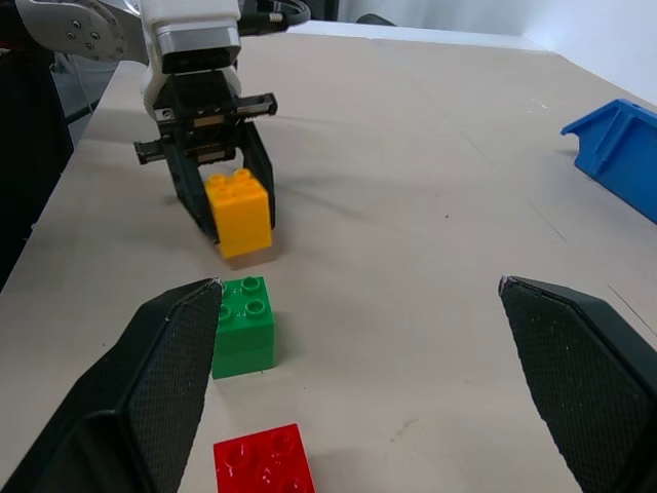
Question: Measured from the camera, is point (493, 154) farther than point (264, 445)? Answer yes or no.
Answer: Yes.

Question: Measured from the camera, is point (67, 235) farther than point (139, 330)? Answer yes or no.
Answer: Yes.

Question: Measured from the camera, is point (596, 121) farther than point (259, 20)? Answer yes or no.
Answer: Yes.

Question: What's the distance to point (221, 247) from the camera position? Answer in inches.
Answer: About 9.1 in.

